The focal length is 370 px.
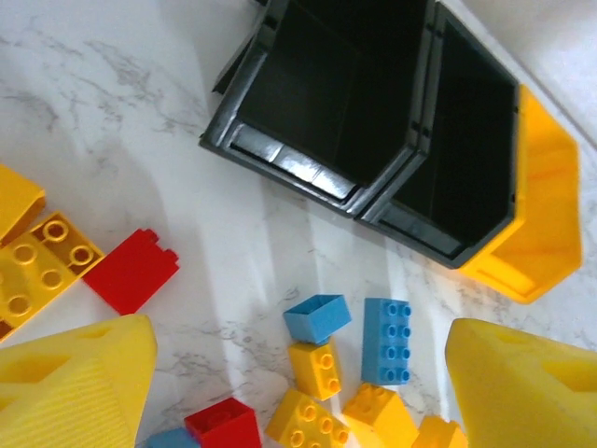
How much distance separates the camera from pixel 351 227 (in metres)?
0.300

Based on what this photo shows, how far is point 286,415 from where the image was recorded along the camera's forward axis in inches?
9.01

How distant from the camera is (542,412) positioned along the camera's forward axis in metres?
0.059

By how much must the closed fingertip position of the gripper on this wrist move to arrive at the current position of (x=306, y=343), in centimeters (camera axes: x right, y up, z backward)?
(0.5, -5.2, -14.9)

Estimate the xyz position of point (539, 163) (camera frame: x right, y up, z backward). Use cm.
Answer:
(27.2, 6.6, -40.5)

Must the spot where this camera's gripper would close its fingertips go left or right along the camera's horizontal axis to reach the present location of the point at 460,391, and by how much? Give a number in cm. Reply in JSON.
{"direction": "right", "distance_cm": 3.8}

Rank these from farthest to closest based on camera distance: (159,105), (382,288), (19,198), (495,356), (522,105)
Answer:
(522,105), (382,288), (159,105), (19,198), (495,356)

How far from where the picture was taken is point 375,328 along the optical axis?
0.279m

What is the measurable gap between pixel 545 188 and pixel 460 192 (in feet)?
0.437

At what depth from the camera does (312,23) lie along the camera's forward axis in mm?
311

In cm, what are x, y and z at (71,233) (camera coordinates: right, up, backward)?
(-11.1, -0.6, -17.8)

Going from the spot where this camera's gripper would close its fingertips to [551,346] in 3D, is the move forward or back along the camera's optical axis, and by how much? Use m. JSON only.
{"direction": "back", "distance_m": 0.022}

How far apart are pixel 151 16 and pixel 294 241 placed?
179 mm

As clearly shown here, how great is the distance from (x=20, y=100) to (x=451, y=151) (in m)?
0.344

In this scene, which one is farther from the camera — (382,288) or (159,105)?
(382,288)

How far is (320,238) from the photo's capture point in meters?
0.282

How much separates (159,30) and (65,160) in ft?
0.352

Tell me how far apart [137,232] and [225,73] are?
4.63 inches

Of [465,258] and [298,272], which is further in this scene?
[465,258]

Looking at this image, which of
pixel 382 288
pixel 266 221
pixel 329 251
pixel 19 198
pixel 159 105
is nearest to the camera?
pixel 19 198

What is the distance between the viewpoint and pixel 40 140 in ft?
0.633

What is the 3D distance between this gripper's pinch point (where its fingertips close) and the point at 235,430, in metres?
0.131

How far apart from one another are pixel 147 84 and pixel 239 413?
0.204m

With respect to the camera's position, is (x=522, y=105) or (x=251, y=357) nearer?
(x=251, y=357)

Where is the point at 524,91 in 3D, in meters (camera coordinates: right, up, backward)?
(0.210, 0.121, -0.334)

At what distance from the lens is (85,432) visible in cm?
6.7

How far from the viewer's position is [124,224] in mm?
209
